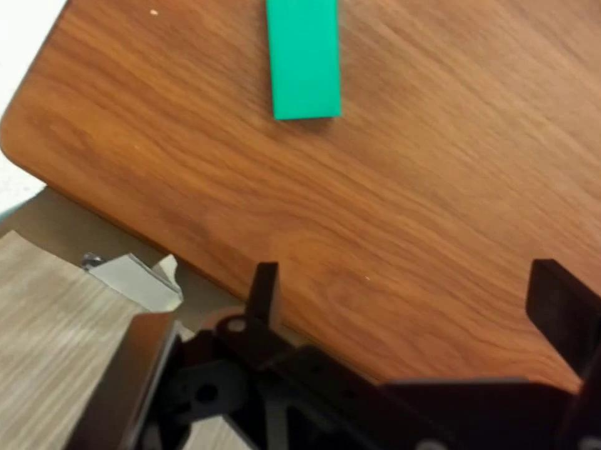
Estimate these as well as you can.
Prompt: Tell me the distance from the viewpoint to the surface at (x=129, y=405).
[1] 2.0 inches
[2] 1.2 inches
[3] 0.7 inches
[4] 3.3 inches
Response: 4

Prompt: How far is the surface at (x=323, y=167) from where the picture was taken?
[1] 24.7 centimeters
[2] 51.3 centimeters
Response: 1

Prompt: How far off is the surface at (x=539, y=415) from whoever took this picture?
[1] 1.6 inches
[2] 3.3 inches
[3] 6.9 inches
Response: 2

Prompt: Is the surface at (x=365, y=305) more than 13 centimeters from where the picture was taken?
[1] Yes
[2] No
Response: 1

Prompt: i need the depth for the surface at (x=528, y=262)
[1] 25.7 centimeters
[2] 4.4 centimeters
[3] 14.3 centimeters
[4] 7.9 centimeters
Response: 1

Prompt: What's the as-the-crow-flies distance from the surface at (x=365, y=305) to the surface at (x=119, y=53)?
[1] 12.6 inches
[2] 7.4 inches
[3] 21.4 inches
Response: 2

